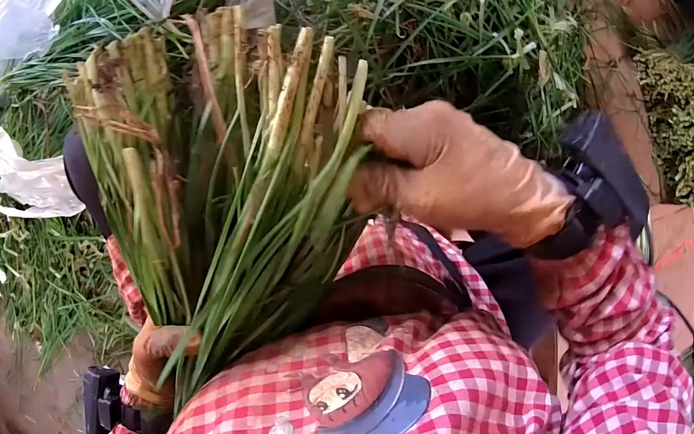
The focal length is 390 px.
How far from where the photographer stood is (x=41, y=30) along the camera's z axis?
1.445 ft

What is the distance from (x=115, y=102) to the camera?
0.198m

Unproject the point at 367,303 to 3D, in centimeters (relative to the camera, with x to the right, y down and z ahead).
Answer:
(1.7, 6.9, 30.6)

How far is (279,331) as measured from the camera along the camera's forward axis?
0.267 m

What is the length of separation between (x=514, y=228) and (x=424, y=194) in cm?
5.4

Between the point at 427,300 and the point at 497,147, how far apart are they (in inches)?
6.30

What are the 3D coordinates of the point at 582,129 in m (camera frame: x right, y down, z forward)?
(0.135, -0.052, 0.188)

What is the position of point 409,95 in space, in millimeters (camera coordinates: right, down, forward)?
(91, -171, 528)

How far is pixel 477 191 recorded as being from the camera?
0.627 feet

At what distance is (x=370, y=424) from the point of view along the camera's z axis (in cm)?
17.6

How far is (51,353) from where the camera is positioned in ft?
2.339

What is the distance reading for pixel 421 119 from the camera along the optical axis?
0.194 m

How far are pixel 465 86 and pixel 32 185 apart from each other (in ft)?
2.133

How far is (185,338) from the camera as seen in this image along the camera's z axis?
0.219 meters

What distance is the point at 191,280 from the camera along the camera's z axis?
0.777ft
